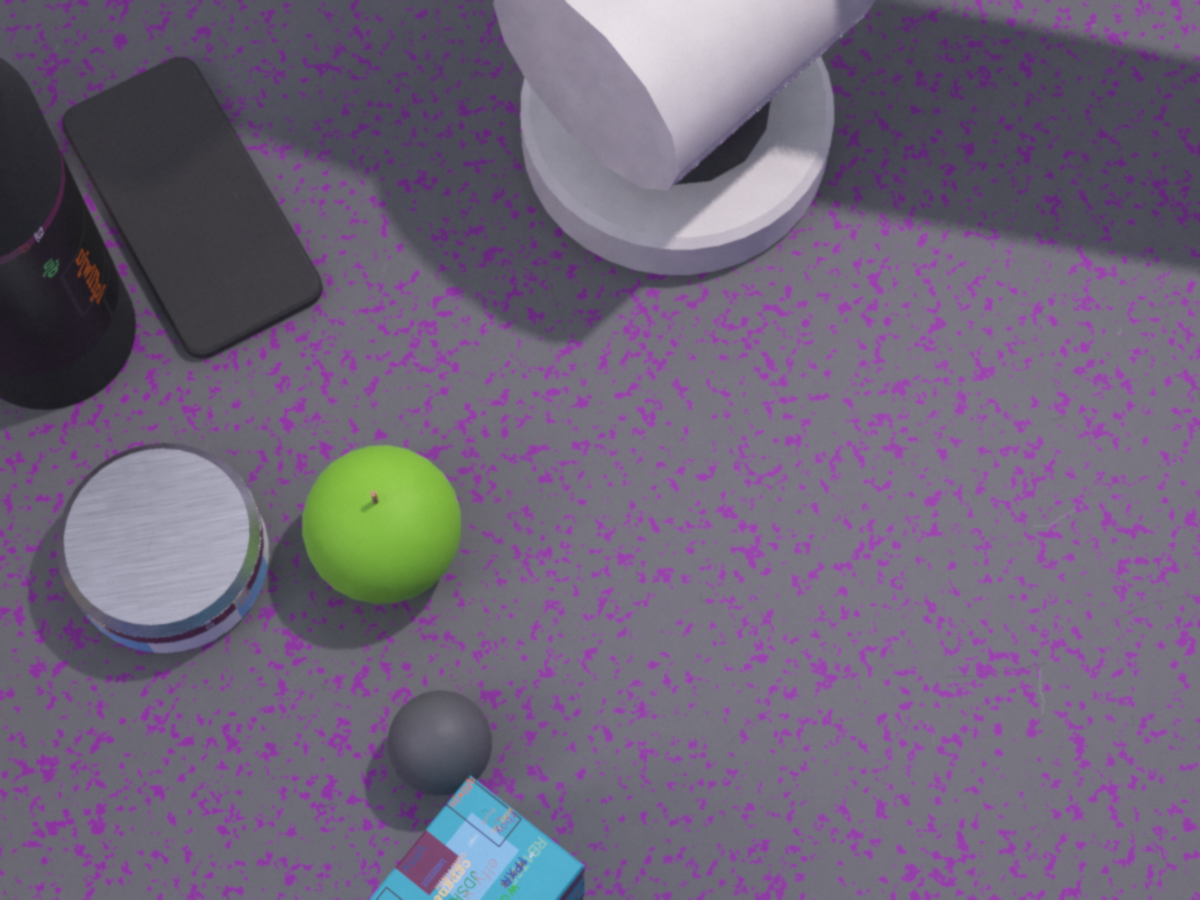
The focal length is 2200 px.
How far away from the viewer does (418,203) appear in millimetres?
1007

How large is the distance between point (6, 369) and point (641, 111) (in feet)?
0.956

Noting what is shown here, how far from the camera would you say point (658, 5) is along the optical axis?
33.26 inches

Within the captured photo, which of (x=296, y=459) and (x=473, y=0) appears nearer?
(x=296, y=459)

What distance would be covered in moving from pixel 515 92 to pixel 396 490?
0.230m

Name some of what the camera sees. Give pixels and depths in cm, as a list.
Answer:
- can (163,548): 91.4 cm
- phone (192,207): 99.7 cm

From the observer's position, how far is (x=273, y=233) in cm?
99.3

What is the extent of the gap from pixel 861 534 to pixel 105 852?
0.346 meters

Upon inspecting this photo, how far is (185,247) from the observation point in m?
0.990

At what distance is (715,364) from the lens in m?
0.981

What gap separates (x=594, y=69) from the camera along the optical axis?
87.0 cm

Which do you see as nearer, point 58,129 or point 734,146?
point 734,146

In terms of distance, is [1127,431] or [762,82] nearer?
[762,82]

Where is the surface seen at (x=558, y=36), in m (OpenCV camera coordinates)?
(-0.017, -0.164, 0.875)

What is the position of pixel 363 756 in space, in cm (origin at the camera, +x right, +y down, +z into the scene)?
(-9.9, 12.8, 92.0)

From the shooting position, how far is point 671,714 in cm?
92.7

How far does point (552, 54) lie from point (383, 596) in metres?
0.232

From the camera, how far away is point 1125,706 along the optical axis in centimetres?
93.0
